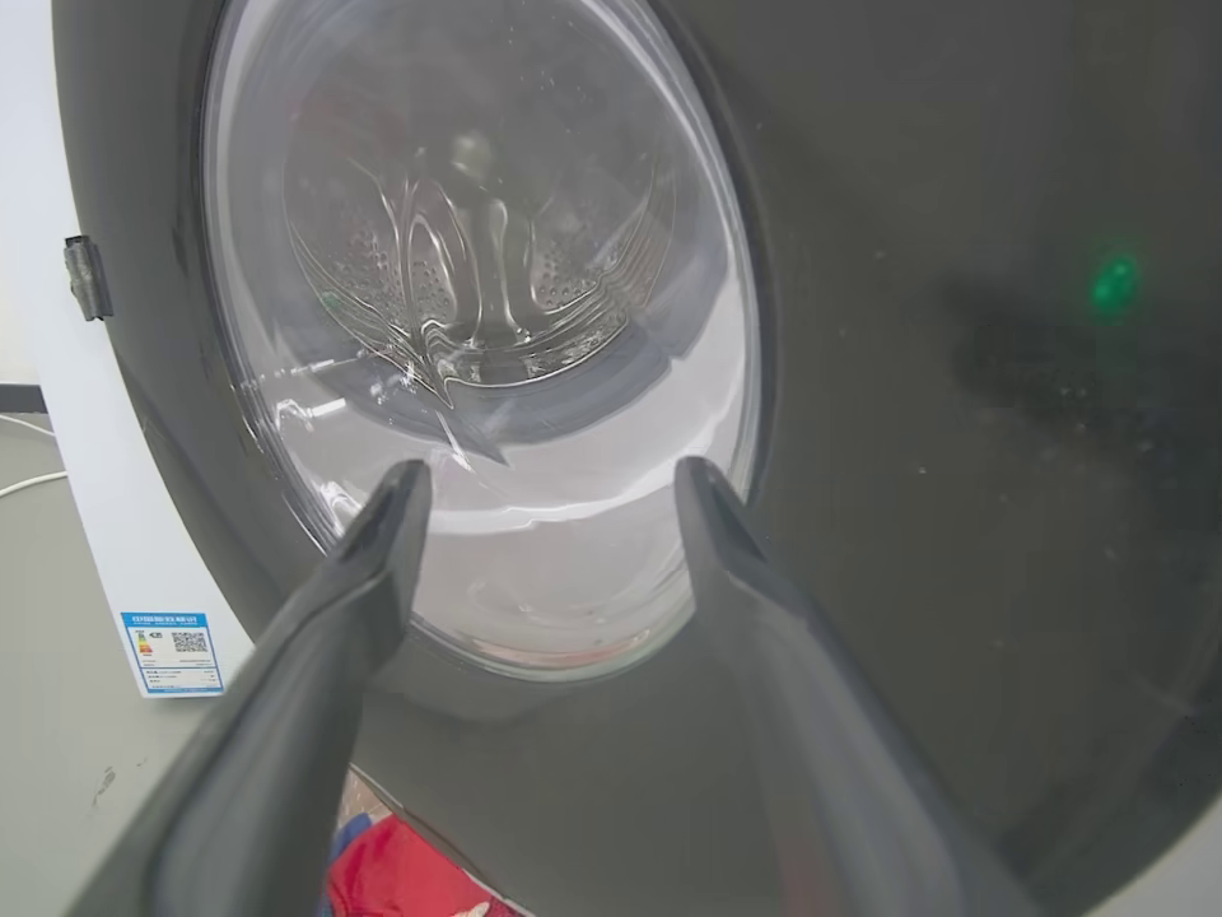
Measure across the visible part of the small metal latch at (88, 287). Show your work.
Actual size ≈ 4.7 cm
Edge pixels: (76, 236), (96, 319)
Size in the image = √((96 - 76)² + (319 - 236)²) = 85 px
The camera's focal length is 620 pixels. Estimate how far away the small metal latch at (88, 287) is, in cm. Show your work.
Distance from the camera = focal length · actual size / size in the image = 620 · 4.7 / 85 = 34.3 cm
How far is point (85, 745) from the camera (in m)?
0.571
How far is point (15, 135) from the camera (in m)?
0.335
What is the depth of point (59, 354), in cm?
40.4
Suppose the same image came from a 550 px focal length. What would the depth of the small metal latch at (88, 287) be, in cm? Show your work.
Distance from the camera = focal length · actual size / size in the image = 550 · 4.7 / 85 = 30.4 cm
